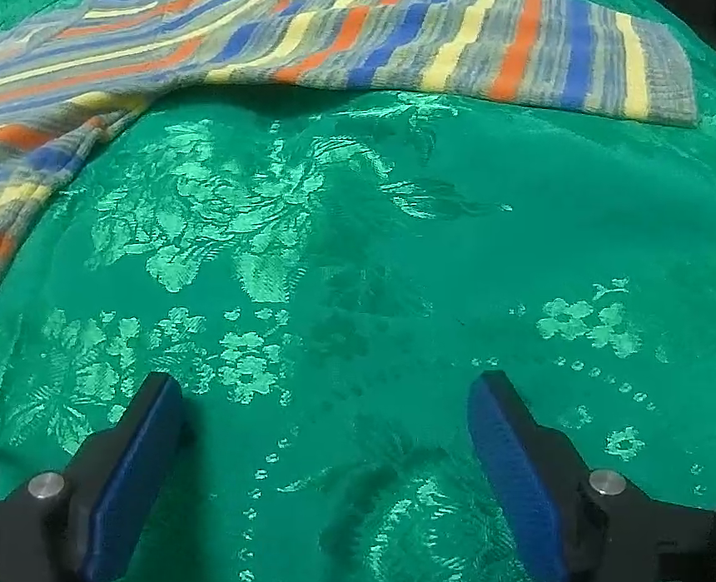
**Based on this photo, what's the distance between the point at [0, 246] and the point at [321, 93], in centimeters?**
Approximately 14.8 centimeters.

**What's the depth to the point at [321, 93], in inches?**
Approximately 8.4 inches.

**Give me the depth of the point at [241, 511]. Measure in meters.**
Approximately 0.107 meters.

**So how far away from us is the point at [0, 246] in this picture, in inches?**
Approximately 6.1 inches.

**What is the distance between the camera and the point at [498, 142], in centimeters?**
Approximately 17.2 centimeters.

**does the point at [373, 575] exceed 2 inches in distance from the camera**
Yes.

